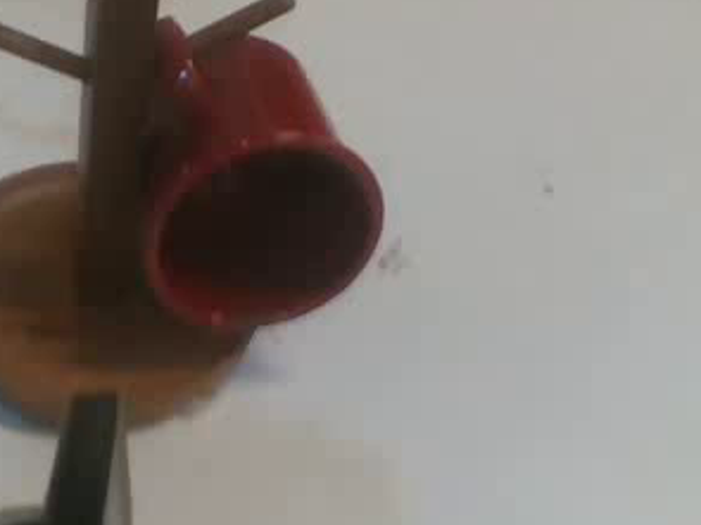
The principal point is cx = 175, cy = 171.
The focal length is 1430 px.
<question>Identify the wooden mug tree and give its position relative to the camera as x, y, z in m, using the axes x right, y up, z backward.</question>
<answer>(-0.055, -0.062, -0.623)</answer>
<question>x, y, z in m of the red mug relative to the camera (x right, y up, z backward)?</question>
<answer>(0.040, -0.020, -0.645)</answer>
